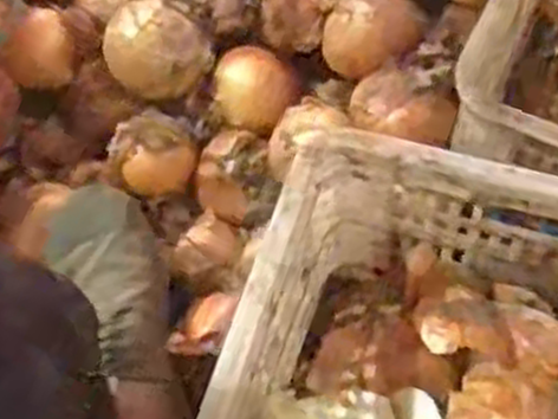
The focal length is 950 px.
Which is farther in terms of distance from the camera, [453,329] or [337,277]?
[337,277]

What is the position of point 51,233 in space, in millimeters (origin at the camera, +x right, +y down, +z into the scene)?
(-203, 22, 842)

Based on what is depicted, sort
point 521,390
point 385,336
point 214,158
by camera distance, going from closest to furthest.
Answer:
point 521,390 → point 385,336 → point 214,158

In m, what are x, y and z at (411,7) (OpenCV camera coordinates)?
(0.120, -0.182, 0.852)

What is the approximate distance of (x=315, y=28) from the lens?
0.891 metres

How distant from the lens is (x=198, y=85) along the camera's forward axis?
0.908 meters

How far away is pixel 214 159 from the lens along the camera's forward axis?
925 millimetres

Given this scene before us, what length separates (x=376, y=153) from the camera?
0.664m

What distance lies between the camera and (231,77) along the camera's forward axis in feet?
2.965

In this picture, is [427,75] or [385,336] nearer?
[385,336]

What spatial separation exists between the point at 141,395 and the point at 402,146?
1.014ft

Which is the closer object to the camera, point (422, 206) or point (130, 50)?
point (422, 206)

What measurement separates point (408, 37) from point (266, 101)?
15.1cm

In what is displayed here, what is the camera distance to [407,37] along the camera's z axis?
2.803 feet

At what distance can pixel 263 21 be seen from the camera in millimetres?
890

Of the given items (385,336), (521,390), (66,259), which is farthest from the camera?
(66,259)

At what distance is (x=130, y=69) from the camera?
2.947ft

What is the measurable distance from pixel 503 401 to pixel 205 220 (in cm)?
36.9

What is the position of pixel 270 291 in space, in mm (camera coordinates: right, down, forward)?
(-6, 54, 629)

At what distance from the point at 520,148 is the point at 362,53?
7.74 inches

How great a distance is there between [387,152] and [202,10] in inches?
11.68

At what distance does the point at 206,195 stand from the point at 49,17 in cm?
23.3

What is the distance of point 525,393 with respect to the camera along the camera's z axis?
2.135 feet
